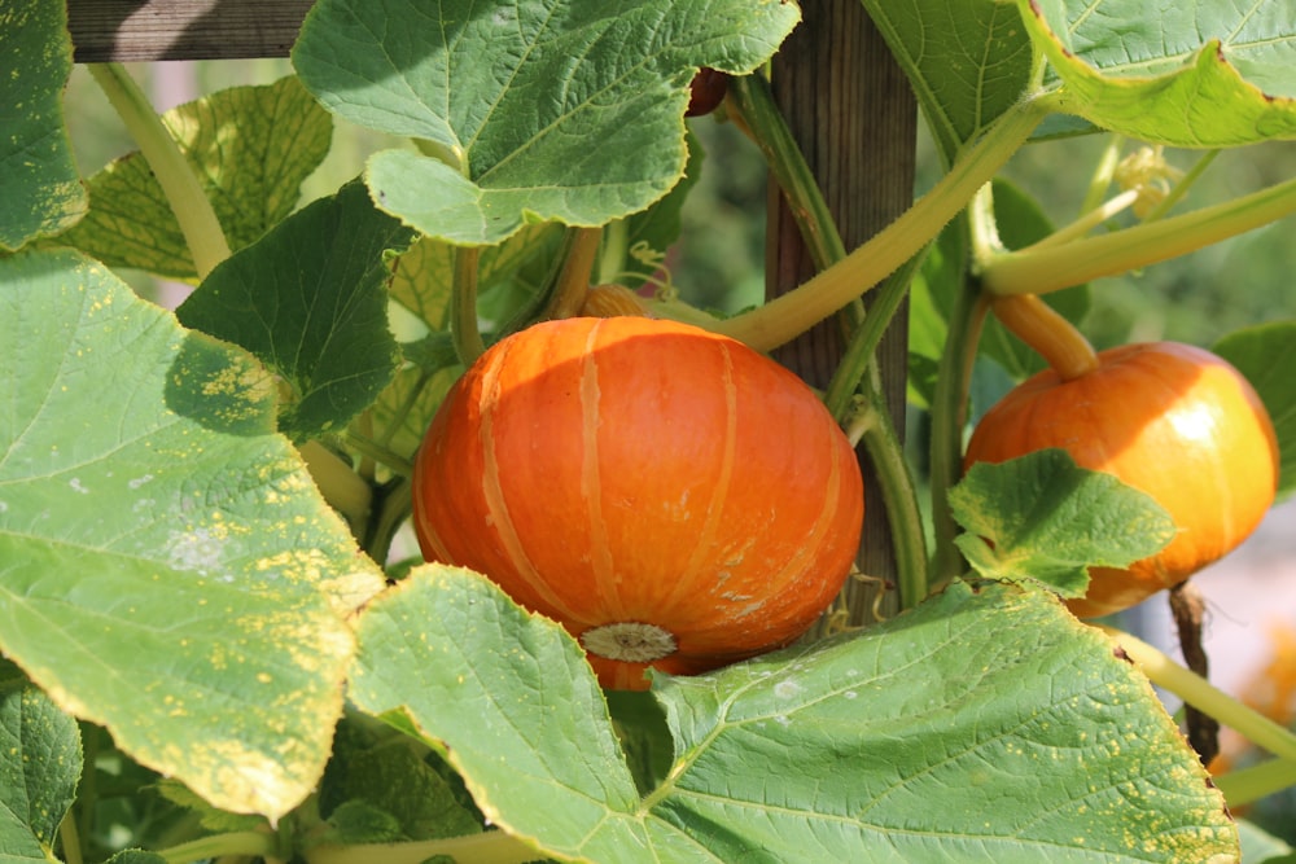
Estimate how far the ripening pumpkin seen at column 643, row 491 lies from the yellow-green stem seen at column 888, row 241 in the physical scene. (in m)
0.140 metres
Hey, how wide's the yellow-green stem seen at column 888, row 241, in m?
0.014 metres
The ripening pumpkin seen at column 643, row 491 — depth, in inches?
29.2 inches
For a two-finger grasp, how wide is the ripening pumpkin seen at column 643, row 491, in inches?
6.4 inches
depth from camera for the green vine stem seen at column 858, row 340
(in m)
0.838 metres
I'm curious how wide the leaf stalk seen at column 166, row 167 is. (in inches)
0.5 inches
